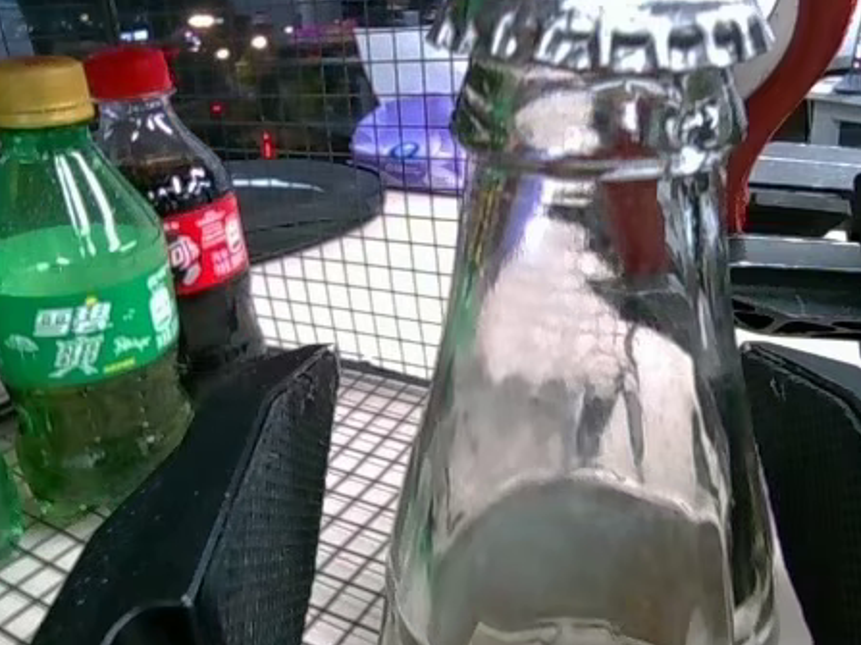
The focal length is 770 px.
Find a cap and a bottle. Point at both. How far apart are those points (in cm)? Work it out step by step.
Cap: at (24, 91), depth ≈ 22.4 cm
Bottle: at (62, 255), depth ≈ 23.3 cm
Offset across the image ≈ 4.8 cm
Depth offset = 23.3 − 22.4 = 0.9 cm
Total distance = √(offset across the image² + depth offset²) = √(4.8² + 0.9²) = 4.9 cm
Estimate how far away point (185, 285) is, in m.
0.303
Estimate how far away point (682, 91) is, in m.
0.073
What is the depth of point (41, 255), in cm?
23.2
